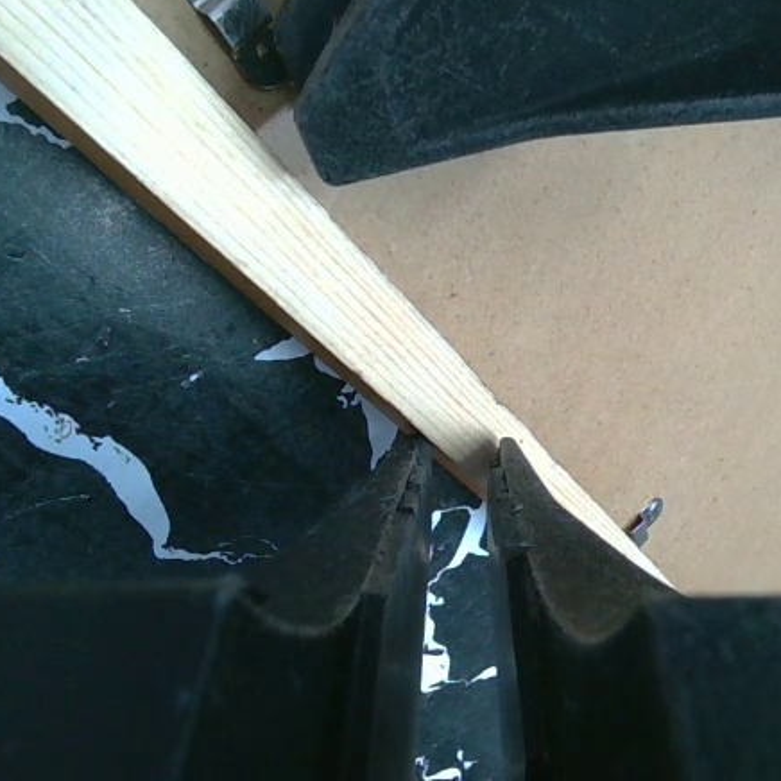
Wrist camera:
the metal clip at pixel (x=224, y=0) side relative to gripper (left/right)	Left
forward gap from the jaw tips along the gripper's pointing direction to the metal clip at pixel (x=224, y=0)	0.8 inches
